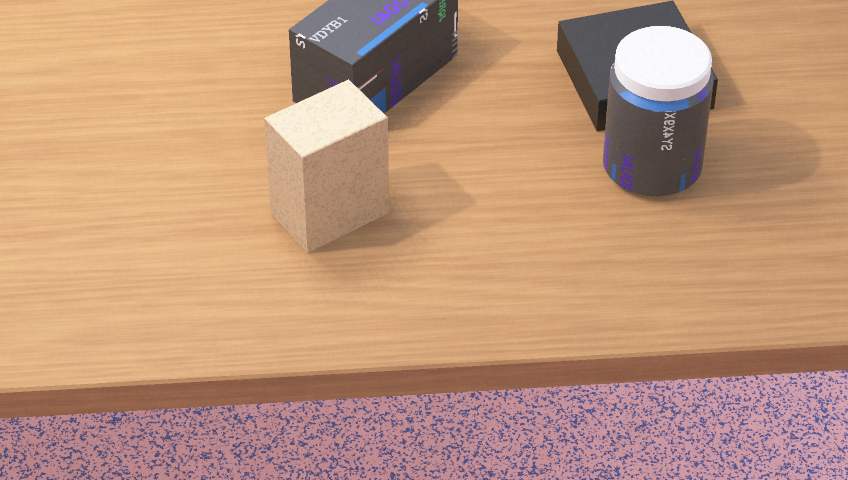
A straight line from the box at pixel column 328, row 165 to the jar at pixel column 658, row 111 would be 0.23 meters long.
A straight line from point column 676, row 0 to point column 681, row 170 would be 0.23 meters long.
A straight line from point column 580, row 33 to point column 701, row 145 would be 0.15 meters long.
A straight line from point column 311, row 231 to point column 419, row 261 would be 0.08 meters long.
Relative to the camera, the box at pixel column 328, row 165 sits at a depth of 1.46 meters.
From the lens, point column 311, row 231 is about 1.49 meters away.
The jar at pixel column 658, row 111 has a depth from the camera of 1.48 meters.
